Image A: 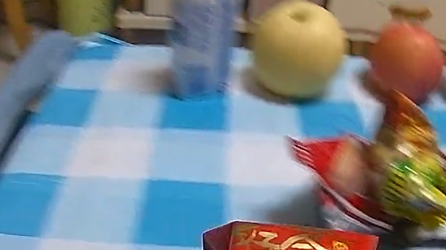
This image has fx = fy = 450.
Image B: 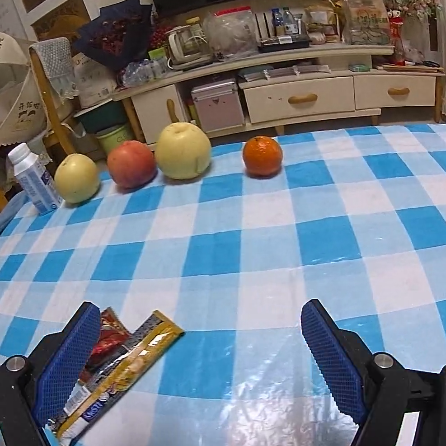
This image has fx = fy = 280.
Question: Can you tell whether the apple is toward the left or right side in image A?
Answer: Right

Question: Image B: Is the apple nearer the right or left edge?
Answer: Left

